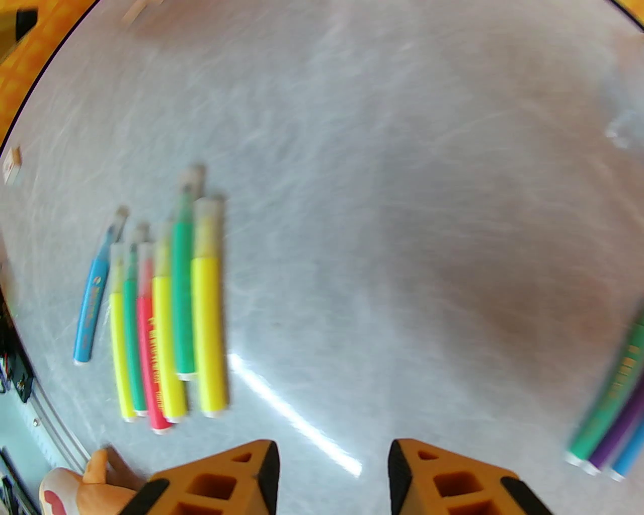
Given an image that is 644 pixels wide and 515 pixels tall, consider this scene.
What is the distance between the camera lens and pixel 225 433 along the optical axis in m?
0.20

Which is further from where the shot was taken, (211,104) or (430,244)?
(211,104)

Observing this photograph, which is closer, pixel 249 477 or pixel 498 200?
pixel 249 477

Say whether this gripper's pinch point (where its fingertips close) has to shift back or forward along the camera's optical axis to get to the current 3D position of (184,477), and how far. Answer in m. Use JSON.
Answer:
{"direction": "back", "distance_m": 0.026}

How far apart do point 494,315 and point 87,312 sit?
0.928 feet

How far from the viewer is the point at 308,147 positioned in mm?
190

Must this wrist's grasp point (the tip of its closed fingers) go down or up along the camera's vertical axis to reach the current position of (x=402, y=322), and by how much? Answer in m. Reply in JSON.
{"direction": "up", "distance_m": 0.025}

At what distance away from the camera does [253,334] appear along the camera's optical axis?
194 mm

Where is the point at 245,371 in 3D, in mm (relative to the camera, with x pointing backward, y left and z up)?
(-194, 48, -57)

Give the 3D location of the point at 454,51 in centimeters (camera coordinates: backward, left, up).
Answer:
(-17.3, -8.7, 15.0)

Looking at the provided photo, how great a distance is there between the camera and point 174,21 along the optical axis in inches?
8.72

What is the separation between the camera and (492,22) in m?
0.17

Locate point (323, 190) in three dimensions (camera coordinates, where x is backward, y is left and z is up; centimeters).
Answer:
(-18.8, 0.0, 4.8)

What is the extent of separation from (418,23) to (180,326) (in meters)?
0.26

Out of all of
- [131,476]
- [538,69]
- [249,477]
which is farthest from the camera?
[131,476]

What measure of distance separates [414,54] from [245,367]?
0.23 m

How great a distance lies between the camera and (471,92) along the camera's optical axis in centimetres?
17.1

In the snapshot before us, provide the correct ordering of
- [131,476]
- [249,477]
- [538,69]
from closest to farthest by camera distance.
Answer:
[249,477], [538,69], [131,476]

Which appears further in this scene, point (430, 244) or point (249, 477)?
point (430, 244)

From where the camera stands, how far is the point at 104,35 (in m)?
0.25

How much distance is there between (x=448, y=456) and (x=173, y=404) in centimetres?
17.9

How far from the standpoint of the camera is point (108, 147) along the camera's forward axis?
0.23 m

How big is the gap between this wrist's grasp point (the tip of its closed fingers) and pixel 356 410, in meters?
0.10

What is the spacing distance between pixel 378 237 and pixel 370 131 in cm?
6.4

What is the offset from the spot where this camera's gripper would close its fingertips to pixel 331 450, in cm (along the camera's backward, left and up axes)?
(-9.3, -0.2, -5.5)

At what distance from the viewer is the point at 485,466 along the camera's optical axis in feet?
0.22

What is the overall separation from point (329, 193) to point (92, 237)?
19.7 centimetres
